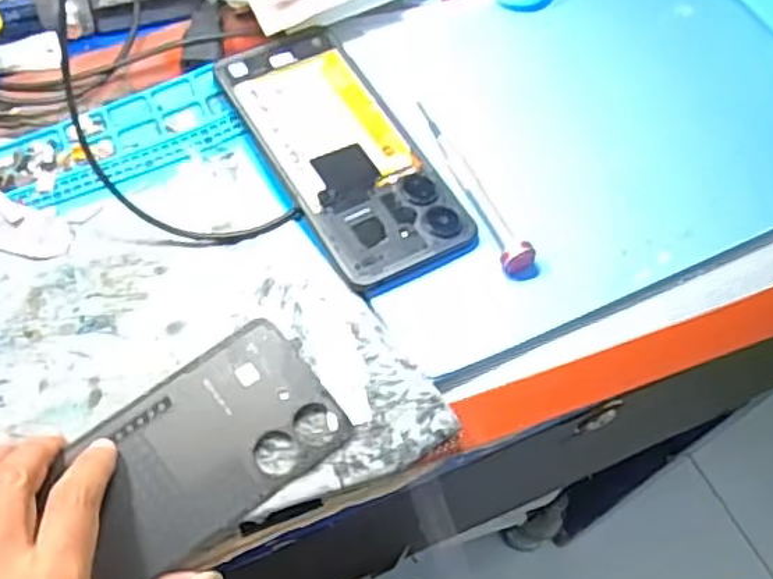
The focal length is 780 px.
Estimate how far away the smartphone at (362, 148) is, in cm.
42.1
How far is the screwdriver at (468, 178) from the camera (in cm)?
41.7
